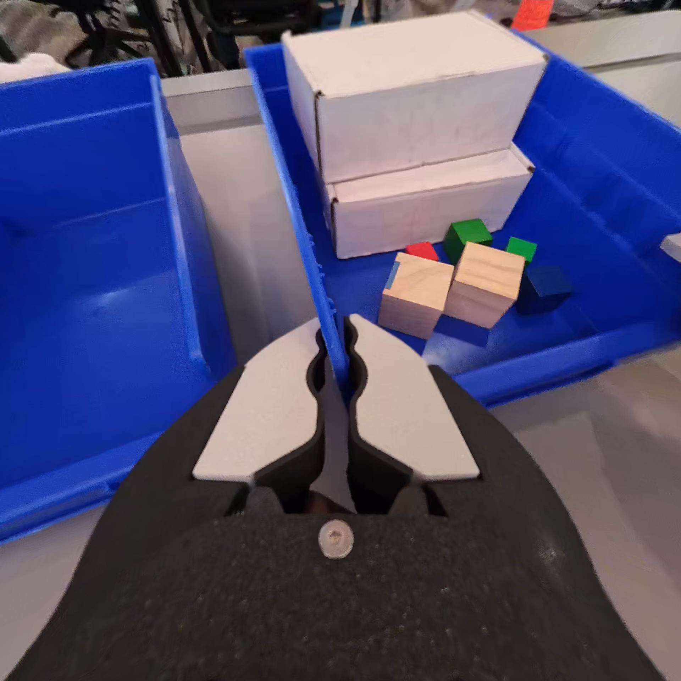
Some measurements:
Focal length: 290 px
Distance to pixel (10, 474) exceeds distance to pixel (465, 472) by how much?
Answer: roughly 4.5 inches
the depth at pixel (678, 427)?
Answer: roughly 7.0 inches
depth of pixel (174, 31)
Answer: roughly 70.3 inches
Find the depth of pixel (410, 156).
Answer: roughly 8.1 inches
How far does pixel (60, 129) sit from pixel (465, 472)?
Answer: roughly 14.5 inches
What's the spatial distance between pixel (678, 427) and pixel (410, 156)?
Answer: roughly 9.7 inches
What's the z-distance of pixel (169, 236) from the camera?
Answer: roughly 10.8 inches
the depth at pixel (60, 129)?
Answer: roughly 9.2 inches
